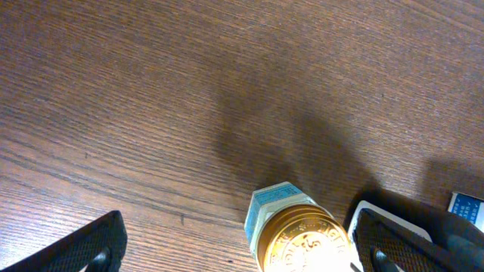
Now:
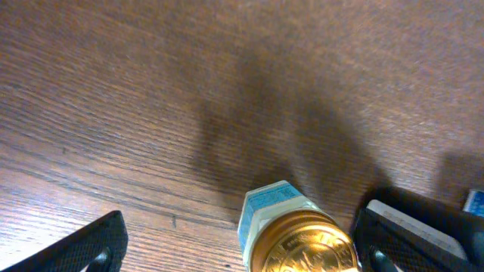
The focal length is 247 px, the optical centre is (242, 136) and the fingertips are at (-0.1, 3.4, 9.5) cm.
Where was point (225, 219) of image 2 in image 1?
[228, 218]
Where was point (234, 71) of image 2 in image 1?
[236, 85]
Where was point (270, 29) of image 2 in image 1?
[268, 48]
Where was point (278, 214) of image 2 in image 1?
[282, 207]
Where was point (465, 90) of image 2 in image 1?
[445, 101]
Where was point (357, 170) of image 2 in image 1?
[348, 174]
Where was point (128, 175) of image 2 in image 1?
[141, 178]
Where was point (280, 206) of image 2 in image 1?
[284, 201]
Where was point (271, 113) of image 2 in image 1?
[269, 123]
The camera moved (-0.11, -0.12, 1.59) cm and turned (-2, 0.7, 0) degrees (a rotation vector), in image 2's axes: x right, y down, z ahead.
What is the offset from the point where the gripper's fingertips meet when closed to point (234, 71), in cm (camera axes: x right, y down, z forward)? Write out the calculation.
Same point in image 1: (236, 85)
Lens distortion: small
Corrected for the turn = (236, 85) rotated by (2, -0.7, 0) degrees = (233, 76)
Shift in y = 76 - 71 = 5 px, too small to triangulate
Depth ~ 13.1 cm
Right of the camera = (x - centre x) * depth / focal length = (234 - 242) * 13.1 / 247 = -0.4 cm
Down from the camera = (y - centre y) * depth / focal length = (71 - 136) * 13.1 / 247 = -3.4 cm
Offset = (right, down, depth) - fingertips = (-0.4, -3.4, 13.1) - (-0.1, 3.4, 9.5) = (-0.3, -6.8, 3.6) cm
Between the fingers? no
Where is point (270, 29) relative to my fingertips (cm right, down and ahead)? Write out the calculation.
Same point in image 1: (268, 48)
Lens distortion: small
Corrected for the turn = (268, 48) rotated by (2, -0.7, 0) degrees = (265, 38)
Shift in y = 38 - 29 = 9 px, too small to triangulate
Depth ~ 13.2 cm
Right of the camera = (x - centre x) * depth / focal length = (270 - 242) * 13.2 / 247 = 1.5 cm
Down from the camera = (y - centre y) * depth / focal length = (29 - 136) * 13.2 / 247 = -5.7 cm
Offset = (right, down, depth) - fingertips = (1.5, -5.7, 13.2) - (-0.1, 3.4, 9.5) = (1.6, -9.1, 3.7) cm
Between the fingers? no
